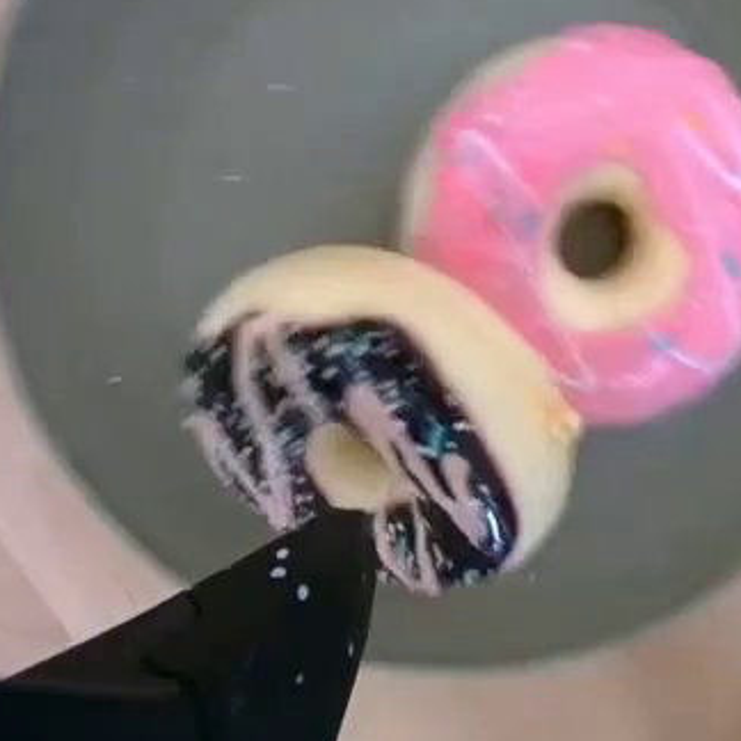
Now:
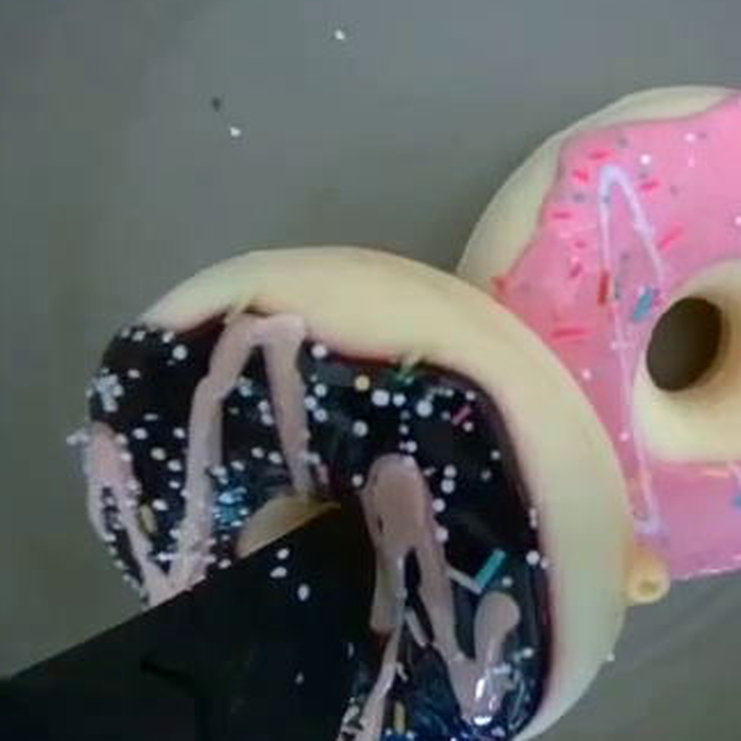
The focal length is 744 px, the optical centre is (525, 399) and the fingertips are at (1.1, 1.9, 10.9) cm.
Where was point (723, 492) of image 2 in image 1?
[639, 345]
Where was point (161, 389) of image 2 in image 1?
[220, 375]
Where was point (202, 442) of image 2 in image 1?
[252, 404]
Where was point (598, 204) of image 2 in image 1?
[466, 162]
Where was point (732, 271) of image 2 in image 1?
[595, 175]
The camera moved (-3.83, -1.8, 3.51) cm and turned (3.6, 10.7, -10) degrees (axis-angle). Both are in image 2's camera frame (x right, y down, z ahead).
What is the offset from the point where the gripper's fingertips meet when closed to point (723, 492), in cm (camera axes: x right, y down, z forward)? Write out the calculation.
In image 1: (639, 345)
Lens distortion: small
Without the rotation = (639, 345) rotated by (-3.6, -10.7, 10) degrees = (503, 400)
Shift in x = 503 - 723 = -220 px
Pixels from centre = 503 - 525 = -22 px
Depth = (focal length * move right - pixels from centre * move ahead) / shift = (744 * (-3.83) - (-22) * 3.51) / (-220) = (-2849.52 - (-77.22)) / (-220) = -2772.3 / (-220) = 12.6 cm
Right of the camera = (x - centre x) * depth / focal length = (723 - 525) * 12.6 / 744 = 3.4 cm
Down from the camera = (y - centre y) * depth / focal length = (492 - 399) * 12.6 / 744 = 1.6 cm
Offset = (right, down, depth) - fingertips = (3.4, 1.6, 12.6) - (1.1, 1.9, 10.9) = (2.3, -0.3, 1.7) cm
Is that point where the fingertips would close? no
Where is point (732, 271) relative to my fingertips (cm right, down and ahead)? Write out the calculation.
In image 1: (595, 175)
Lens distortion: small
Without the rotation = (595, 175) rotated by (-3.6, -10.7, 10) degrees = (489, 229)
Shift in x = 489 - 732 = -243 px
Pixels from centre = 489 - 525 = -36 px
Depth = (focal length * move right - pixels from centre * move ahead) / shift = (744 * (-3.83) - (-36) * 3.51) / (-243) = (-2849.52 - (-126.36)) / (-243) = -2723.16 / (-243) = 11.2 cm
Right of the camera = (x - centre x) * depth / focal length = (732 - 525) * 11.2 / 744 = 3.1 cm
Down from the camera = (y - centre y) * depth / focal length = (271 - 399) * 11.2 / 744 = -1.9 cm
Offset = (right, down, depth) - fingertips = (3.1, -1.9, 11.2) - (1.1, 1.9, 10.9) = (2.0, -3.8, 0.3) cm
Is that point where the fingertips would close? no
